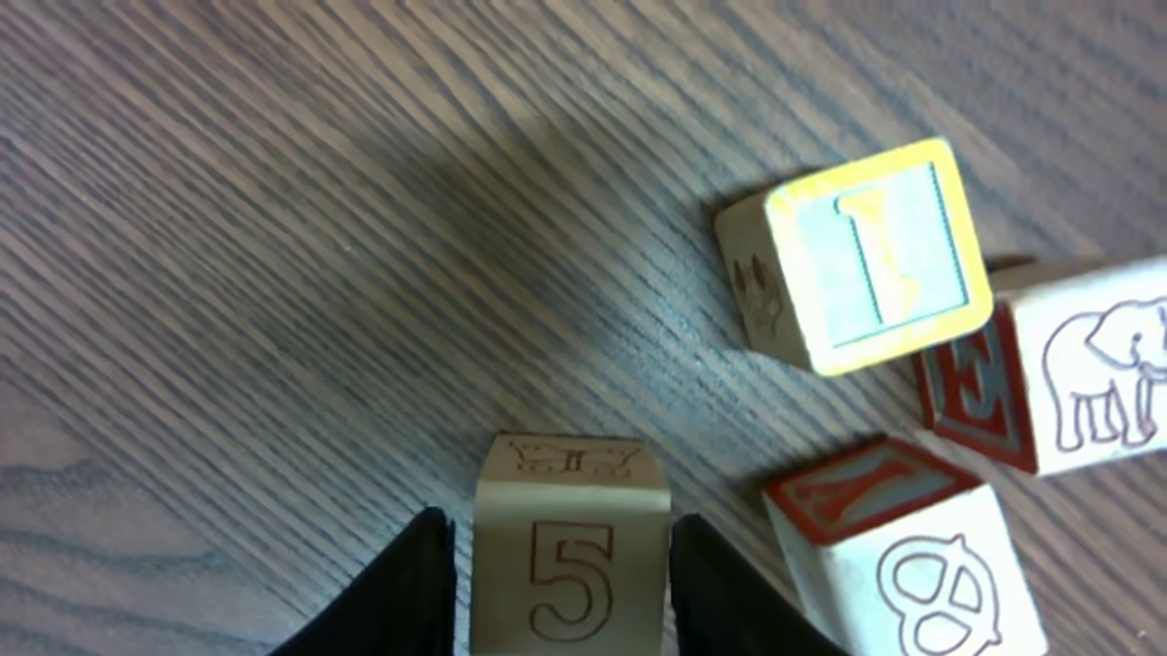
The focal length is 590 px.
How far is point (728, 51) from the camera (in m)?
0.115
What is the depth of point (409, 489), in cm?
12.0
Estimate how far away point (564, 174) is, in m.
0.116
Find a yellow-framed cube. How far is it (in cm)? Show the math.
Location: (876, 256)
Edge pixels: (827, 170), (885, 362)
Size in the image = sqrt((885 - 827)**2 + (362 - 170)**2) = 201 px
True size ~ 3.0 cm
Depth = focal length * true size / size in the image = 590 * 3.0 / 201 = 8.8 cm
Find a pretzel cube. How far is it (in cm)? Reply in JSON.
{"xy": [912, 565], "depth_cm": 9.1}
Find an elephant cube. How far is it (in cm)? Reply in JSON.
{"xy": [1094, 372], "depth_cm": 9.0}
